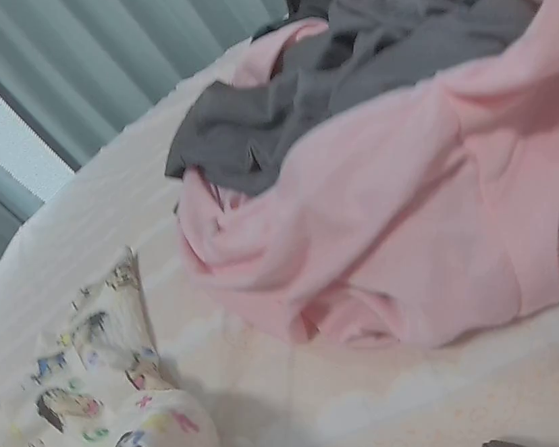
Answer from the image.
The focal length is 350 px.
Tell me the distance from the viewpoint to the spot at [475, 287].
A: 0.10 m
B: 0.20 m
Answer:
A
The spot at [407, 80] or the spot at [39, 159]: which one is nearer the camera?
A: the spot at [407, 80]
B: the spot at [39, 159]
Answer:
A
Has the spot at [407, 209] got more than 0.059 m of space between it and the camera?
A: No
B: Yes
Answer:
B
